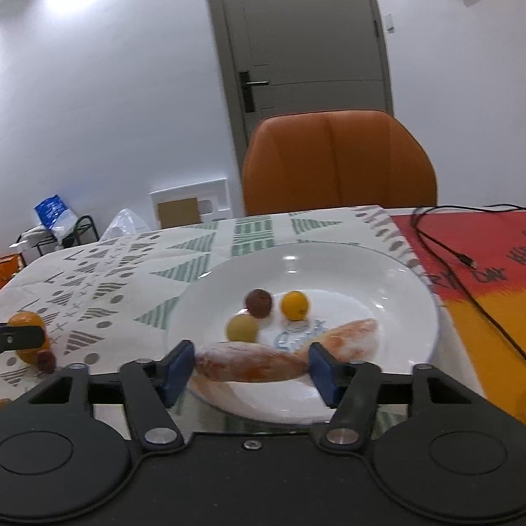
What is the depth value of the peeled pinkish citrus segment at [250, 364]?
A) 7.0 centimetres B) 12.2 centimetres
B
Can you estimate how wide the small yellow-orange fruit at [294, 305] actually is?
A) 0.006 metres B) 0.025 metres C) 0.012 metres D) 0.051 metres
B
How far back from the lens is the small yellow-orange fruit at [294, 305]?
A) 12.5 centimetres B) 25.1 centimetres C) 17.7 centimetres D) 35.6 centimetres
B
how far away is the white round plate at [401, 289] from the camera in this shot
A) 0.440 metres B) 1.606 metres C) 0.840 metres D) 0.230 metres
D
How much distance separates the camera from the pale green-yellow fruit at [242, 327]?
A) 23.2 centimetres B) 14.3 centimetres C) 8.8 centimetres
A
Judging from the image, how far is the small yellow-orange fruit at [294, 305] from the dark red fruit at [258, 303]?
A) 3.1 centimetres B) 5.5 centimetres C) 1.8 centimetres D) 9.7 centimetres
A
